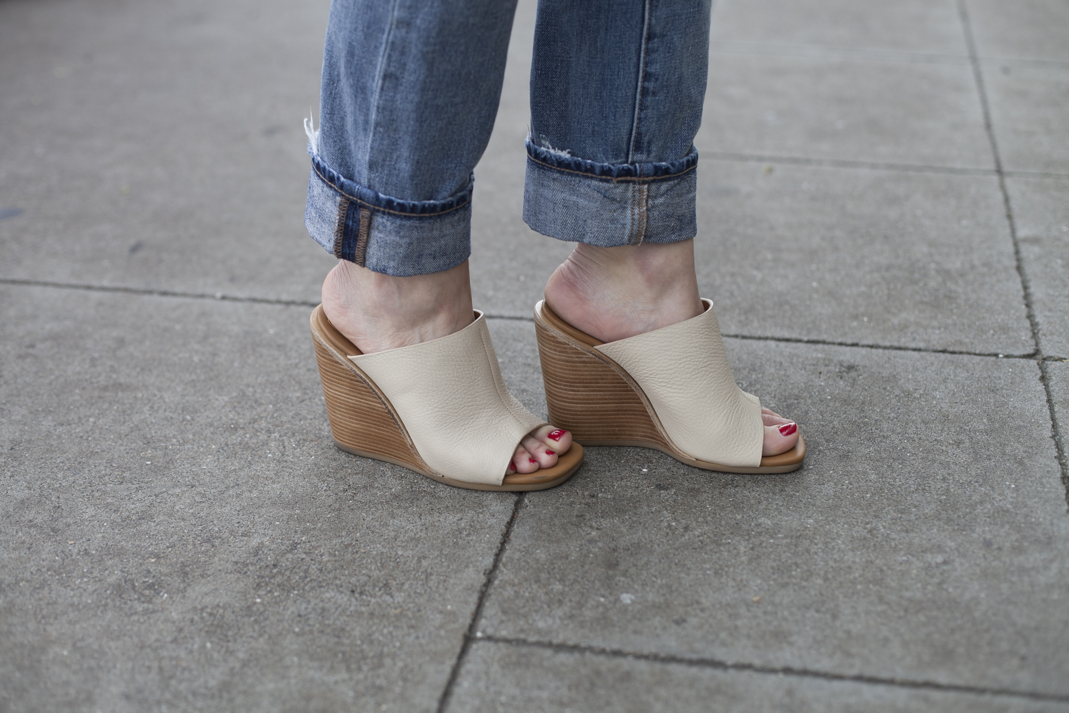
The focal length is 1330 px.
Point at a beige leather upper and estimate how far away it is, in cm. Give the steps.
Pixel: (454, 402)
Edges: (403, 346), (508, 466)
Apparent size = √((508 - 403)² + (466 - 346)²) = 159 px
Physical size ≈ 13.3 cm
Depth = focal length × physical size / apparent size = 1330 × 13.3 / 159 = 111.3 cm
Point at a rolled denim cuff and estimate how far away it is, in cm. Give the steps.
Pixel: (609, 199)
Edges: (524, 193), (693, 205)
Apparent size = √((693 - 524)² + (205 - 193)²) = 169 px
Physical size ≈ 13.8 cm
Depth = focal length × physical size / apparent size = 1330 × 13.8 / 169 = 108.6 cm
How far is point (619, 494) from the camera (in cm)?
112.5
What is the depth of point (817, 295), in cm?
145.0
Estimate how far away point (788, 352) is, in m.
1.336
